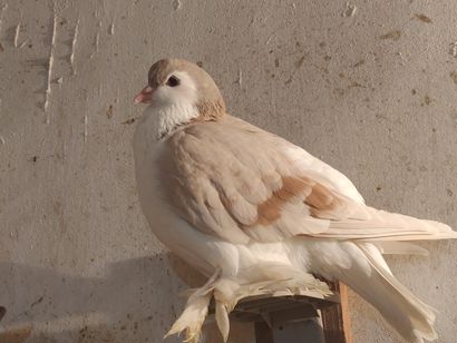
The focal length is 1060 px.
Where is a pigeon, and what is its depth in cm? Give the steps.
Location: (262, 211)
Opposite edges: (137, 128), (436, 333)
Span in pixels = √((436 − 137)² + (333 − 128)²) = 363 px
Actual span ≈ 30.0 cm
Distance from the camera = focal length × actual span ÷ span in pixels = 1060 × 30.0 ÷ 363 = 87.6 cm
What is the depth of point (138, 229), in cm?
106.2
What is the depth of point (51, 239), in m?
1.091
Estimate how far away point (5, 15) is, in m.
1.224
